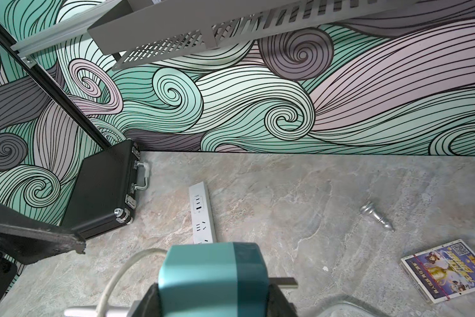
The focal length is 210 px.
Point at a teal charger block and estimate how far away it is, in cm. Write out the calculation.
Pixel: (212, 277)
Endpoints: (160, 301), (266, 301)
Apparent size = 266 - 160 = 106 px
Real size ≈ 4.1 cm
Depth = focal length * real size / apparent size = 210 * 4.1 / 106 = 8.1 cm
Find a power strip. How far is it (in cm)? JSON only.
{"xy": [204, 233], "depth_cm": 46.4}
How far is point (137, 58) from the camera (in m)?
0.345
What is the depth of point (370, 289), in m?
0.339
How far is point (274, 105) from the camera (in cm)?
49.4
